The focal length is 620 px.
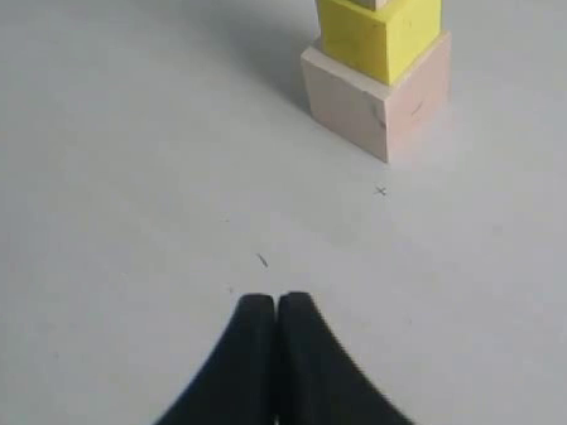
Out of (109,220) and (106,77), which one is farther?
(106,77)

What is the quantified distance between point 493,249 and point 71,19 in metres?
0.494

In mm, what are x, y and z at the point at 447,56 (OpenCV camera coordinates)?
(124, -119, 469)

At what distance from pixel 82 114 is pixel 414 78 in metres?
0.321

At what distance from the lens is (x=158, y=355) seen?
1.502 ft

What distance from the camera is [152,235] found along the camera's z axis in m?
0.509

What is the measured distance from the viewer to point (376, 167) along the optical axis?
0.503 m

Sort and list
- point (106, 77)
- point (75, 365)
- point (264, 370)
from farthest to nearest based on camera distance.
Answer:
point (106, 77)
point (75, 365)
point (264, 370)

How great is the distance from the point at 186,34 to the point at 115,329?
1.010 ft

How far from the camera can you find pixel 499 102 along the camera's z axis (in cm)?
51.2

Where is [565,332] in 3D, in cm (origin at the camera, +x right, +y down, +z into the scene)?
(18.1, 7.7, 41.6)

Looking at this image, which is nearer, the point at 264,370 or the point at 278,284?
the point at 264,370

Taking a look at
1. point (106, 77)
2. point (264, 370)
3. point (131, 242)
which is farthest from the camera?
point (106, 77)

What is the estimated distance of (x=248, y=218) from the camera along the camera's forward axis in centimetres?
50.1

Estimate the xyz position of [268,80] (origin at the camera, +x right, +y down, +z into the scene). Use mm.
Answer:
(-14, -123, 570)

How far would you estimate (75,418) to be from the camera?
1.462ft

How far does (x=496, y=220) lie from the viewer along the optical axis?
463 mm

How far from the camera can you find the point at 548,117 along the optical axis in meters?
0.497

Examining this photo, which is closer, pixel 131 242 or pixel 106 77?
pixel 131 242

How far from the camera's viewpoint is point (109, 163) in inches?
21.83

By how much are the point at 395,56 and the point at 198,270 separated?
218 mm

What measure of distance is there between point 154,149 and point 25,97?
0.543ft

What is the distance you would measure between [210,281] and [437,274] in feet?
0.551
